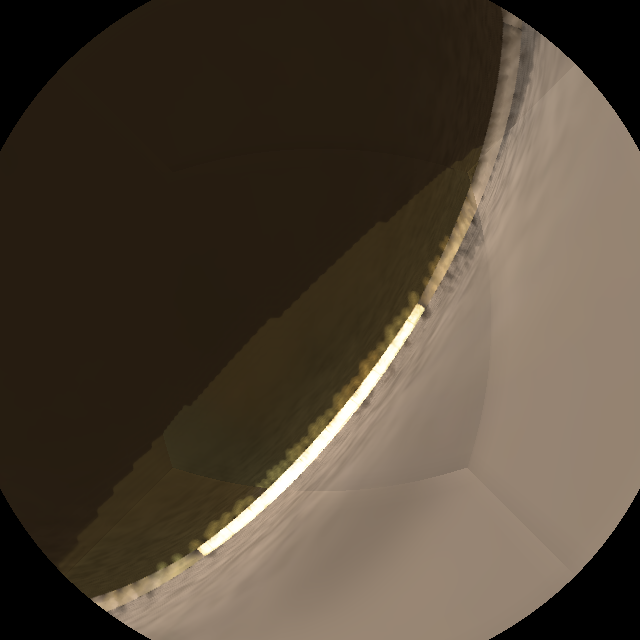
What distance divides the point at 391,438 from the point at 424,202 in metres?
0.343

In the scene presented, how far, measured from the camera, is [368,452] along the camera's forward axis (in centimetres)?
10.8

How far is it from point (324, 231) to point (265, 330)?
3.01 inches

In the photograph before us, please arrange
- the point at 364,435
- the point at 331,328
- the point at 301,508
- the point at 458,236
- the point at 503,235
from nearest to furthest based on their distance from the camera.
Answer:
the point at 503,235, the point at 301,508, the point at 364,435, the point at 331,328, the point at 458,236

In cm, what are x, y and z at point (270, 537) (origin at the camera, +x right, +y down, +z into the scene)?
(-3.9, 17.3, 10.8)

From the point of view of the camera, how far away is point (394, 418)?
116 mm

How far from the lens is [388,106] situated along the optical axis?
9.3cm

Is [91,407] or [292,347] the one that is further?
[292,347]

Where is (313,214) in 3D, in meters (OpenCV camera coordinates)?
(-0.004, -0.060, 0.114)

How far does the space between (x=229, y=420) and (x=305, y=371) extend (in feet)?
0.393

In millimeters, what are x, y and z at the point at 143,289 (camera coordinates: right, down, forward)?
(-64, -11, 60)

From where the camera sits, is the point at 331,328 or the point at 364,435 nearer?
the point at 364,435

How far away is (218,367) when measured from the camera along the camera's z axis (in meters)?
0.123

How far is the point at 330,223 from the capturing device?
5.23 inches

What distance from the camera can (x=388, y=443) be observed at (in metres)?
0.086

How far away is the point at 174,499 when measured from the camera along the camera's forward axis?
16.1cm

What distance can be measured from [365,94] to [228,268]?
0.127m

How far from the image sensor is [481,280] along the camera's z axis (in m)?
0.104

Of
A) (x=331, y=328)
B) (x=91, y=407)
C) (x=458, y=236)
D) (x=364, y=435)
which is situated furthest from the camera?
(x=458, y=236)

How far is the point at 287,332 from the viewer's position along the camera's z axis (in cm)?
17.2

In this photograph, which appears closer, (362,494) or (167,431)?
(362,494)

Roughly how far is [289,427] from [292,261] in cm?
38.5

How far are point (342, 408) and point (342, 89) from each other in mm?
1799
